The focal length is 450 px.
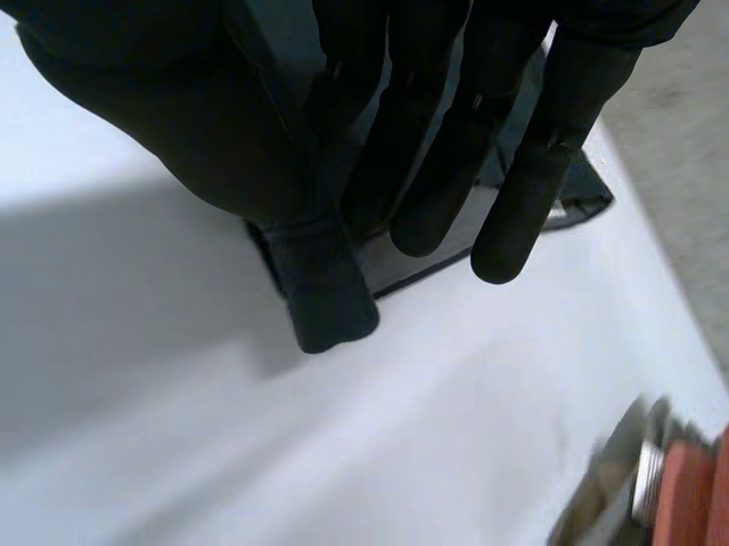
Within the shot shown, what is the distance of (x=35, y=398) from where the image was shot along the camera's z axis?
13.2 cm

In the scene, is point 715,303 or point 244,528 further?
point 715,303

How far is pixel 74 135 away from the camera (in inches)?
6.47

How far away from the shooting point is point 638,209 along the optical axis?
21.89 inches

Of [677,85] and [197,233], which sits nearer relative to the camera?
[197,233]

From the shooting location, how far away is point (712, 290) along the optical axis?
1.733 feet

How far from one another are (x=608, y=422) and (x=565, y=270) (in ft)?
0.42

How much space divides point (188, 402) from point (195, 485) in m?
0.03

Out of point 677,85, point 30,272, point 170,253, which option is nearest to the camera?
point 30,272

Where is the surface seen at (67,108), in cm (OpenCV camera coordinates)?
(-10.9, -6.0, 16.6)

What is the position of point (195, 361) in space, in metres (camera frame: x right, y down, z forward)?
(-0.061, 0.034, 0.165)

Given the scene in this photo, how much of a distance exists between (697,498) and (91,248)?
1.059 feet

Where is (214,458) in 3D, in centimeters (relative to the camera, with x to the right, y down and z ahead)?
(-5.2, 6.7, 15.8)

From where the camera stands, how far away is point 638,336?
459 millimetres

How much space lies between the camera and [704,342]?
1.802ft

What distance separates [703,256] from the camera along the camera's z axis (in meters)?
0.53

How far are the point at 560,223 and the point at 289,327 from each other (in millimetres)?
323

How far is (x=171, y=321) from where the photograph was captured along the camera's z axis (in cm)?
16.5

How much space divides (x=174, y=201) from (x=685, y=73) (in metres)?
0.56

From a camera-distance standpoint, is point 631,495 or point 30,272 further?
point 631,495

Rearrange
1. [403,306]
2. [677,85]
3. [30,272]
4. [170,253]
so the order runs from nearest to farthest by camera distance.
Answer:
[30,272], [170,253], [403,306], [677,85]

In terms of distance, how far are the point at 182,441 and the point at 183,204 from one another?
0.09 metres

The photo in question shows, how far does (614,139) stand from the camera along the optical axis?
551mm
